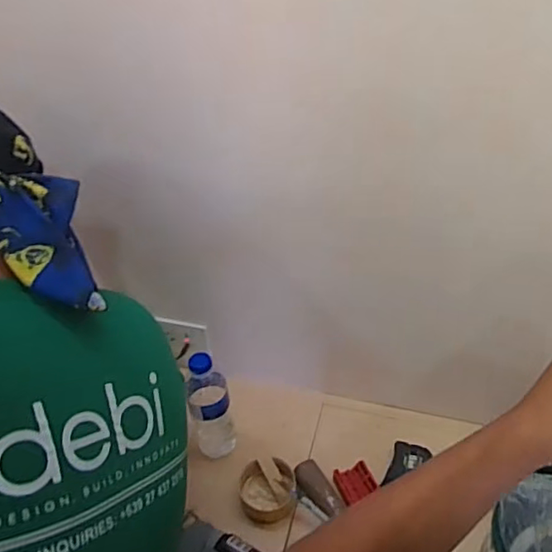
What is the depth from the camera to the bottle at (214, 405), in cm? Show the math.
Edge pixels: (200, 351), (218, 459)
Real size across the view: about 16.3 cm
Apparent size = sqrt((218 - 200)^2 + (459 - 351)^2) = 109 px
Focal length: about 580 px
Depth = focal length * real size / apparent size = 580 * 16.3 / 109 = 86.7 cm
